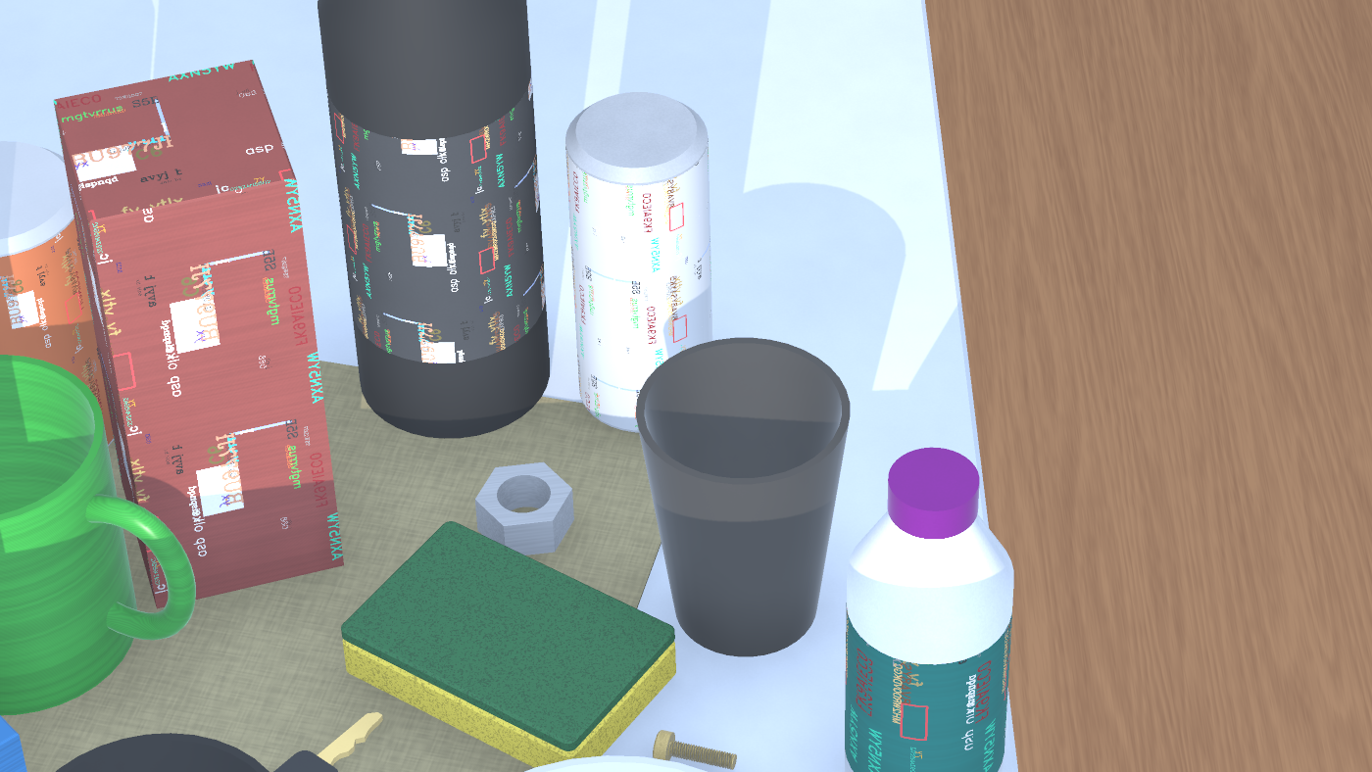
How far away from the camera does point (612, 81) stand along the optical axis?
157.7cm

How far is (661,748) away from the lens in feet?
4.200

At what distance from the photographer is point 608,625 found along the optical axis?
1.302 metres

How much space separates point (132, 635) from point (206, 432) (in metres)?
0.080

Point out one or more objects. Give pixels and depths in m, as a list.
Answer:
- sponge (509, 649): 1.294 m
- nut (524, 493): 1.378 m

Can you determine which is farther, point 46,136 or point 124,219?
point 46,136

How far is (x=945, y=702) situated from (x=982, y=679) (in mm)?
15

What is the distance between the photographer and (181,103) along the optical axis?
1264 mm

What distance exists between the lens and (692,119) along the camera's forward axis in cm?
134.0

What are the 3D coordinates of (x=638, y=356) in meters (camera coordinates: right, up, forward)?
(-0.018, 0.011, 1.378)

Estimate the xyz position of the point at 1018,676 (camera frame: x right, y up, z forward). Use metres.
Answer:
(0.221, -0.193, 2.394)

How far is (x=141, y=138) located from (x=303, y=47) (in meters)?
0.356

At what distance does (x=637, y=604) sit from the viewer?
1.343m

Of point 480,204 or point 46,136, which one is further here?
point 46,136

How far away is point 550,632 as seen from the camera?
1.300 meters

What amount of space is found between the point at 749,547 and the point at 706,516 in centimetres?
2.1

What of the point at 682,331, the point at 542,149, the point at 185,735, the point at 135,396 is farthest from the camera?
the point at 542,149

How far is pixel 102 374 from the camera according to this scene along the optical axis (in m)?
1.358
